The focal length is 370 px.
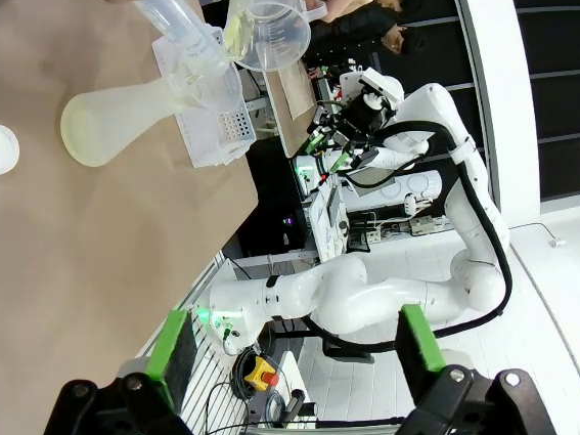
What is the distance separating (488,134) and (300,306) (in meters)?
4.55

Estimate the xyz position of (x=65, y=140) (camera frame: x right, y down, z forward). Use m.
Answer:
(-0.290, -0.098, 0.411)

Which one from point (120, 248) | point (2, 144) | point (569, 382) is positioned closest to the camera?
point (2, 144)

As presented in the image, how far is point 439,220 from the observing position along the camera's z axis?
4.68 metres

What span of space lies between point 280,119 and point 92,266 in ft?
4.85

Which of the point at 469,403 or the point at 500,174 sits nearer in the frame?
the point at 469,403

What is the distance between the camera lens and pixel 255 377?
38.63 inches

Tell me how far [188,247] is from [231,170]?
29.0 cm

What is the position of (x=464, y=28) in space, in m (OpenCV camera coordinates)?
(2.238, -2.430, 3.945)

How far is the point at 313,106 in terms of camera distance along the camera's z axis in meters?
2.52

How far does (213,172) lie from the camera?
79.7cm

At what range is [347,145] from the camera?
2.155 feet

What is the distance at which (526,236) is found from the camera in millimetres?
4137

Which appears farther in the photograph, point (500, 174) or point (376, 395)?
point (500, 174)

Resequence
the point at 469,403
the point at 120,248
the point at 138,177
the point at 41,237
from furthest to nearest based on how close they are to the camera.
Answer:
1. the point at 138,177
2. the point at 120,248
3. the point at 41,237
4. the point at 469,403

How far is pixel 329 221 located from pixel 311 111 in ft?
2.52

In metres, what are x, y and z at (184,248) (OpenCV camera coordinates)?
(-0.190, 0.055, 0.646)

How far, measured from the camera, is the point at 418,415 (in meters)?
0.09

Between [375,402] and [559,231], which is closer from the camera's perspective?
[375,402]

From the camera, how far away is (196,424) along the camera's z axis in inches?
29.93

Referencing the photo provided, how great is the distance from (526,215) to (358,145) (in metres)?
5.11

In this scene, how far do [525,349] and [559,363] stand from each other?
0.36m

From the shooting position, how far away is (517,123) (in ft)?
13.46
